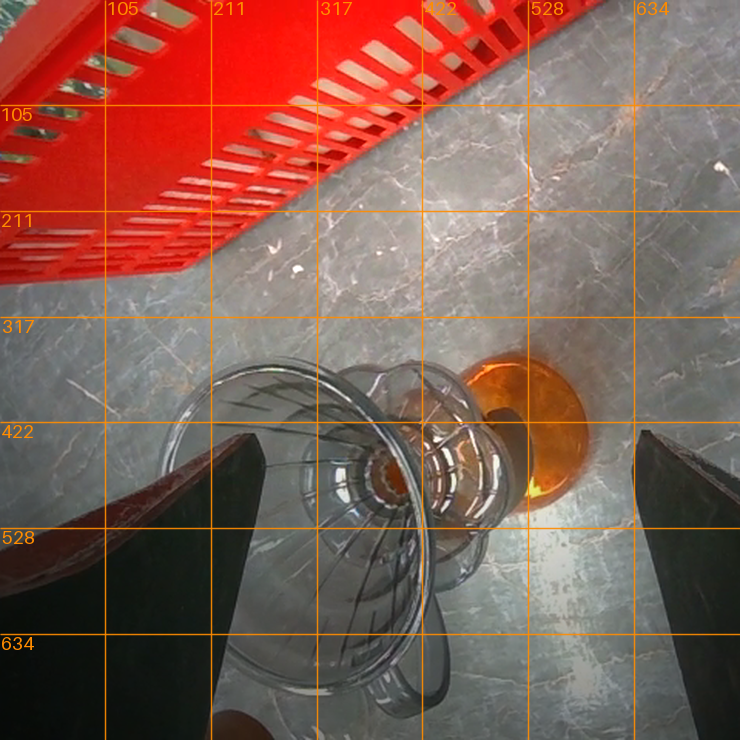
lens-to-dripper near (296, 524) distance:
25.3 centimetres.
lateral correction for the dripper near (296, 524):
Left.
